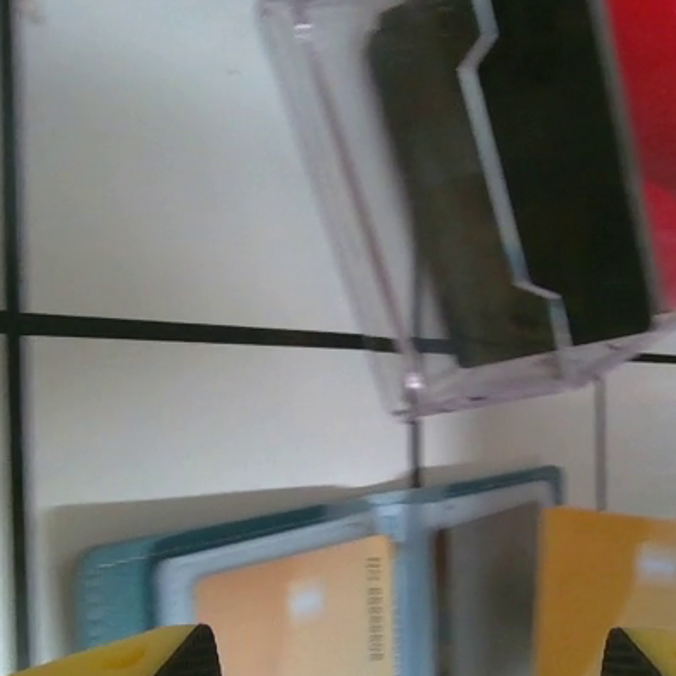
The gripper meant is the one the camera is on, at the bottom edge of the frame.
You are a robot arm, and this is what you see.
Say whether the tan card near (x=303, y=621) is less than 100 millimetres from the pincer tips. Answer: Yes.
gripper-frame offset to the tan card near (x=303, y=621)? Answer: Left 23 millimetres / down 34 millimetres / forward 42 millimetres.
